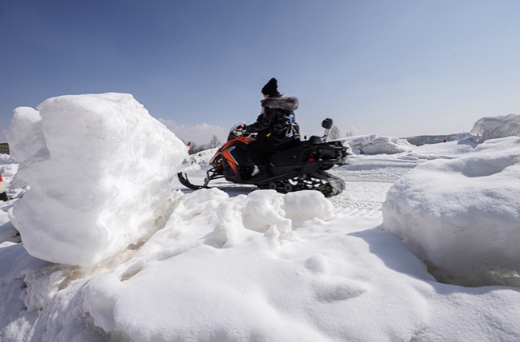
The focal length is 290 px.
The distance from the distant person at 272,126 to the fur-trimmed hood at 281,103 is 0.42 metres.
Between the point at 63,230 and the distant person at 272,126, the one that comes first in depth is the point at 63,230.
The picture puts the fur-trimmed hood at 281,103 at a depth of 4.89 metres.
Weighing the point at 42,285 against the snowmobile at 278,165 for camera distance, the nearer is the point at 42,285.
